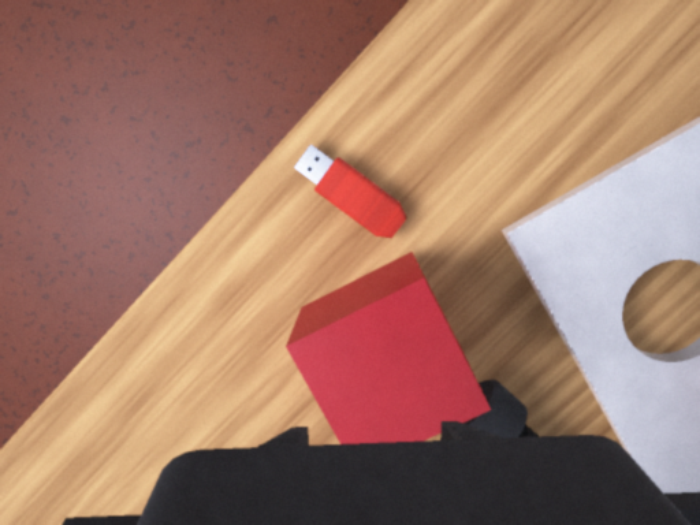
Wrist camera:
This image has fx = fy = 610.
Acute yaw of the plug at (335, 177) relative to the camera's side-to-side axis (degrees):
37 deg
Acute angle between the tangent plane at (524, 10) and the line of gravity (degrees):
90 deg
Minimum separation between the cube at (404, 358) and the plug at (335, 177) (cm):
1.0 centimetres
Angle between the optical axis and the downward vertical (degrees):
11 deg
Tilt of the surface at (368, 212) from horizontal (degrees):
0 deg
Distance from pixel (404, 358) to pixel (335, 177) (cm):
8.1 centimetres
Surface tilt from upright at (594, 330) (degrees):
90 deg
